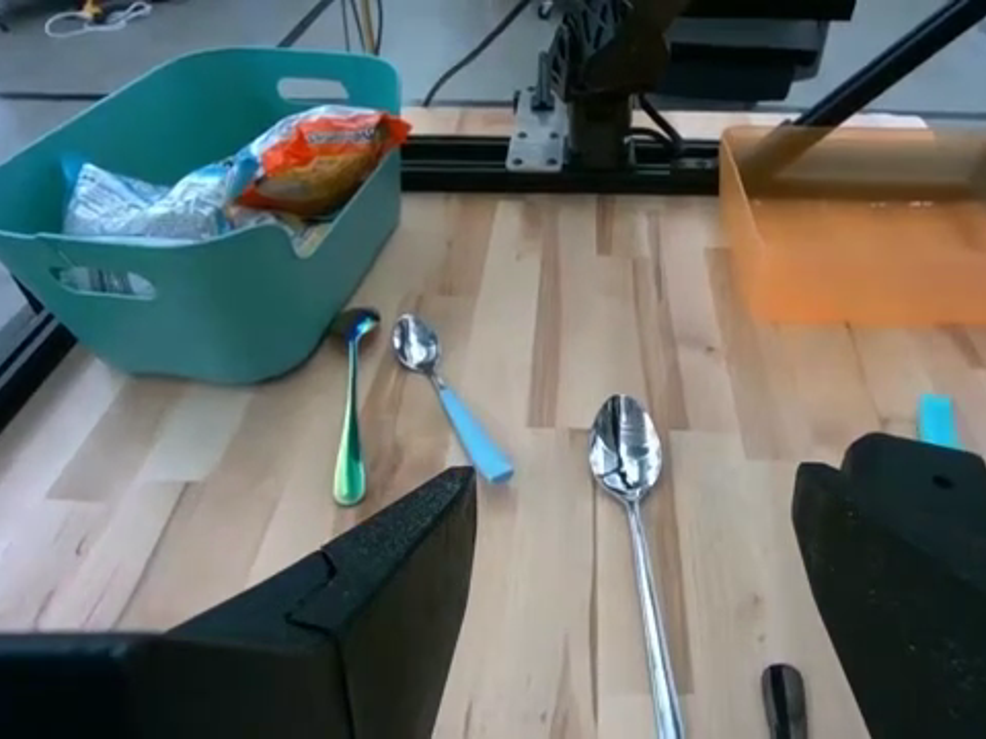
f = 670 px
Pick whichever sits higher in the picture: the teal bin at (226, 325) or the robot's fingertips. The teal bin at (226, 325).
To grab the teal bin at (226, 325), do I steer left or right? Left.
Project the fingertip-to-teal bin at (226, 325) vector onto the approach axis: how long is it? Approx. 26.9 centimeters.
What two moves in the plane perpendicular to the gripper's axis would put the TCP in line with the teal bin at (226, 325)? Left 21.2 centimeters, down 4.7 centimeters.
